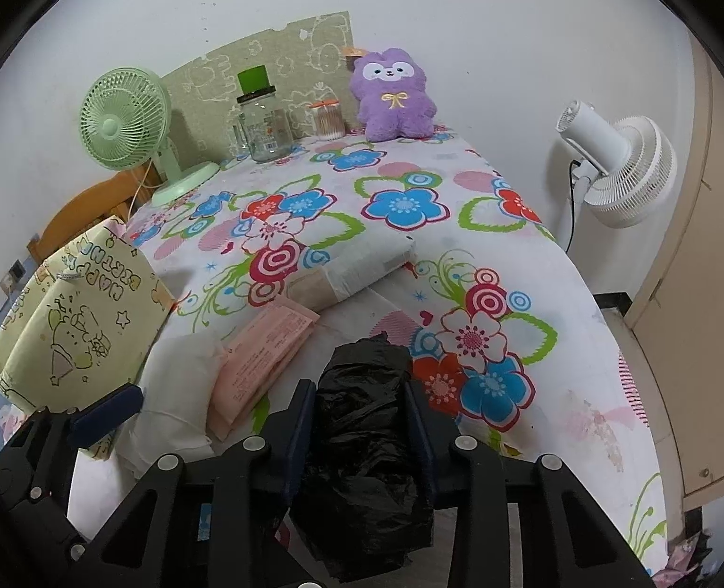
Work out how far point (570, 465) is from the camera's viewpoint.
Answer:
9.1 centimetres
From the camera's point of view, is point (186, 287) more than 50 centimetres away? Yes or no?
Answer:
no
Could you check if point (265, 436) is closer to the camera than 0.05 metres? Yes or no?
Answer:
no
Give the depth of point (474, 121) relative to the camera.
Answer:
53.7 centimetres
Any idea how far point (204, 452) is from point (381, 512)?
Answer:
8.9 centimetres
